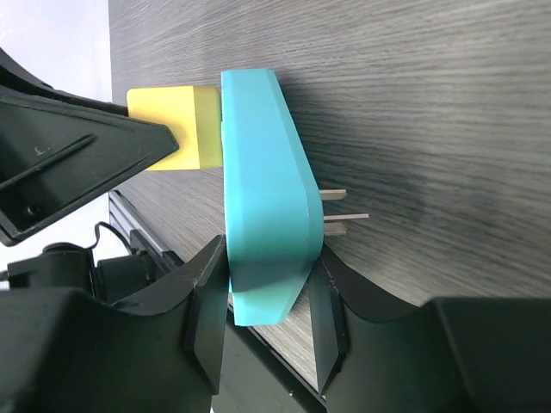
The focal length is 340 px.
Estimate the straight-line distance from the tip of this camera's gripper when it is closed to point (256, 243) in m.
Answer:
0.044

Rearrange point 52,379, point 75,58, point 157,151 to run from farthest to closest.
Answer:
point 75,58, point 157,151, point 52,379

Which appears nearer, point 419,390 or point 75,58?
point 419,390

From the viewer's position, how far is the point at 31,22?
1.745 feet

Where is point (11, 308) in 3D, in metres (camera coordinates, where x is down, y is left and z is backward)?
(0.010, 0.026, -0.033)

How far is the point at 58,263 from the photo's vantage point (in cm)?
36.7

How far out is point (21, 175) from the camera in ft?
0.483

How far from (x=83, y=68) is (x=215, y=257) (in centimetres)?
62.4

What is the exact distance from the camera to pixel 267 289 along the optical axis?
0.132m

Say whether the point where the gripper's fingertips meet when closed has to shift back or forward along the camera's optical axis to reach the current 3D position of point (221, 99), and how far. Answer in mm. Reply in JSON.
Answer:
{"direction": "forward", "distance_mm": 19}

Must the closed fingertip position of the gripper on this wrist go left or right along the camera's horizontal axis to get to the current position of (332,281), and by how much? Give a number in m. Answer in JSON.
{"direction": "right", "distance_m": 0.018}

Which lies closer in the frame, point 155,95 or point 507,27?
point 507,27

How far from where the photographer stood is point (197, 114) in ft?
0.534

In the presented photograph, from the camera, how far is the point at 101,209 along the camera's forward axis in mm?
689

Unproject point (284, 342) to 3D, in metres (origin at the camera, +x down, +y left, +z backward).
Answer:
(0.091, -0.005, -0.224)

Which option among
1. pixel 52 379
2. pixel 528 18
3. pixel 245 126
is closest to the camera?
pixel 52 379

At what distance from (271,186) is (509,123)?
79 mm

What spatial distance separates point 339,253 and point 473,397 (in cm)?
14.4

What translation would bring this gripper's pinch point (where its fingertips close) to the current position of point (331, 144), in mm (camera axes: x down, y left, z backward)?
(-49, -31, -23)

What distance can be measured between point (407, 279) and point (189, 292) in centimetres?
9.8

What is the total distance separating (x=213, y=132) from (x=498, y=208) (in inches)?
4.93

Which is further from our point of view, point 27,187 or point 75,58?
point 75,58

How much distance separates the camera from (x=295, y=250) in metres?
0.109

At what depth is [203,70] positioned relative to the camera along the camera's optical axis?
284 mm

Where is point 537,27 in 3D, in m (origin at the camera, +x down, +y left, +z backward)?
(-0.053, -0.078, -0.100)

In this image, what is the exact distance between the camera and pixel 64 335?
36mm

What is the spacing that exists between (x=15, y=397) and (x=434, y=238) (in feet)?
0.437
